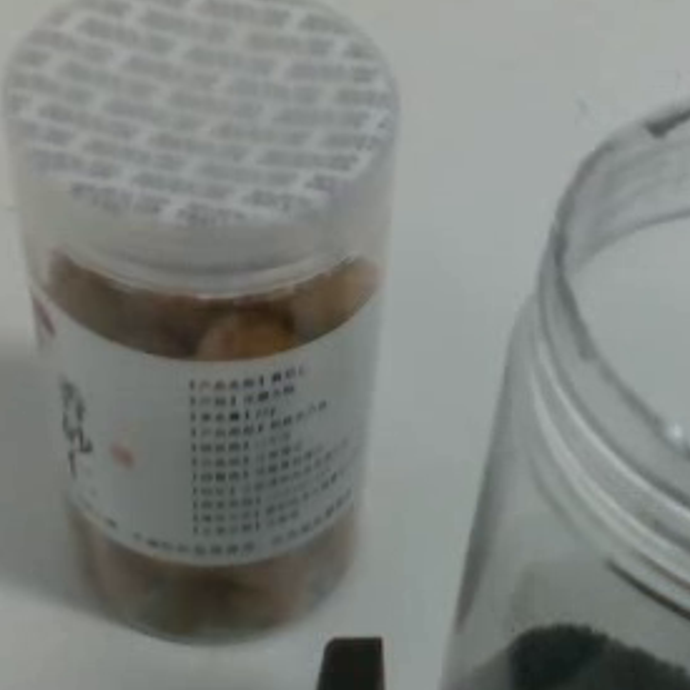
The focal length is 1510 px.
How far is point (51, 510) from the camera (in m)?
0.340
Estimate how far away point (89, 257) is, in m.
0.242
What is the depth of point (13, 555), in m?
0.332
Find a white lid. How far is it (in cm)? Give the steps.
Location: (204, 121)
Endpoints: (6, 129), (395, 129)
Size in the image = 395 - 6 = 389 px
Actual size ≈ 6.1 cm
Depth = focal length · actual size / size in the image = 1510 · 6.1 / 389 = 23.7 cm
